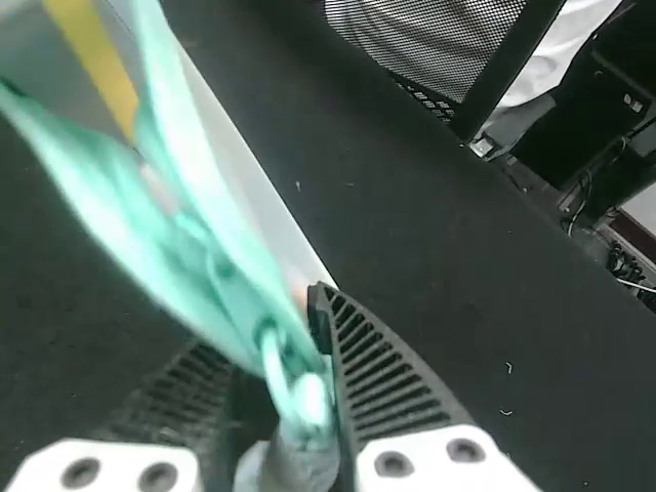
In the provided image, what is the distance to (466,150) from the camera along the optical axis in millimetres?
492

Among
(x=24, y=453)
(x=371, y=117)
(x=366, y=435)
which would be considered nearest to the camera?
(x=366, y=435)

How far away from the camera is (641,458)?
34.1cm

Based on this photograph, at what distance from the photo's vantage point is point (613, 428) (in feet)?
1.143

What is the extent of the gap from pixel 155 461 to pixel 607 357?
412mm

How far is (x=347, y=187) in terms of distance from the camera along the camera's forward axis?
41.5 cm

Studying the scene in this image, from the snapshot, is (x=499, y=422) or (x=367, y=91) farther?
(x=367, y=91)

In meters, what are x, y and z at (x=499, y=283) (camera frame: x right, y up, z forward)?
(0.151, -0.038, 0.399)

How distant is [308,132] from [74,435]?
12.05 inches

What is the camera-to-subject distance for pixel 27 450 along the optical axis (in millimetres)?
241

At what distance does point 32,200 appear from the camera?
0.321m

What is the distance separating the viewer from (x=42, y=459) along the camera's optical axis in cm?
7.3

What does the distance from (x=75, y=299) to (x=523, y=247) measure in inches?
14.50

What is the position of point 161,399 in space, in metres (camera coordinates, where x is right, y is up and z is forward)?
(-0.031, -0.031, 0.089)

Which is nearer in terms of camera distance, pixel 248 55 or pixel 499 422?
pixel 499 422

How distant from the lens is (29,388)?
0.257 metres

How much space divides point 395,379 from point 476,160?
0.432m

